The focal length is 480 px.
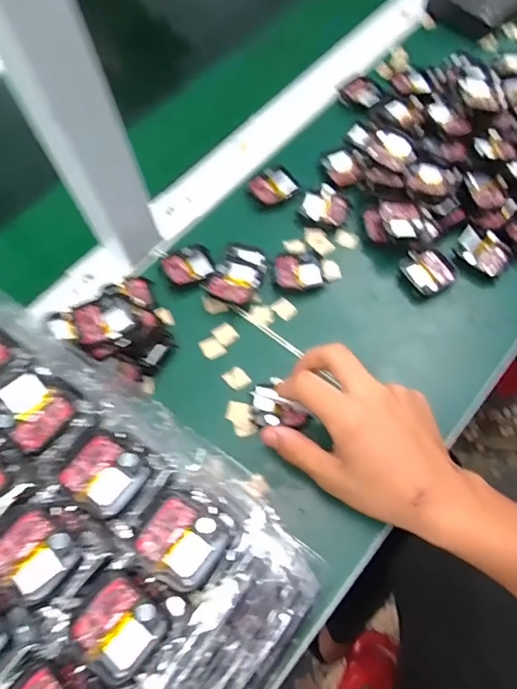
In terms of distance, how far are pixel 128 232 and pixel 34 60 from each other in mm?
142

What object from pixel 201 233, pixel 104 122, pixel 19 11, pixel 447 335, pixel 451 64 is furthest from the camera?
pixel 451 64

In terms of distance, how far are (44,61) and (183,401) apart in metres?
0.227

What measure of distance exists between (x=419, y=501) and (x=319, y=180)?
12.33 inches

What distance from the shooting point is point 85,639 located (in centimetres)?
22.1

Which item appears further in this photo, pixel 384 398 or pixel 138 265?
pixel 138 265

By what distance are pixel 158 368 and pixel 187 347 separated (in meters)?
0.030

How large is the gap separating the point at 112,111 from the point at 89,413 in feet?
0.672

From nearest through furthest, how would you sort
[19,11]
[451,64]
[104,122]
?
1. [19,11]
2. [104,122]
3. [451,64]

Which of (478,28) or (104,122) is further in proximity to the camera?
(478,28)

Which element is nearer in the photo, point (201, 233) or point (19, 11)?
point (19, 11)

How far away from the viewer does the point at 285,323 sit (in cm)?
41.9

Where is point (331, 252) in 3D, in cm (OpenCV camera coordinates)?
(6.6, -8.2, 44.4)

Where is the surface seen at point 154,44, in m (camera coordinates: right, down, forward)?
(-0.218, -0.637, 1.129)

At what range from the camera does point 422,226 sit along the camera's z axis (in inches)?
16.60

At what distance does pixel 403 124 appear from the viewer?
0.468 metres

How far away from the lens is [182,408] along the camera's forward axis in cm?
38.2

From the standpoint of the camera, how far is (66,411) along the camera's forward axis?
0.273 metres

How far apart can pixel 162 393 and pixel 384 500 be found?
0.626ft

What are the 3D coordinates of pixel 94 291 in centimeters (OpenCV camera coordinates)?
(-13.8, -4.3, 43.1)

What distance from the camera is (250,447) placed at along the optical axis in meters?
0.365

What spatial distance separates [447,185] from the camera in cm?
43.1

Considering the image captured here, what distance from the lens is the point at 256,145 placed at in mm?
517
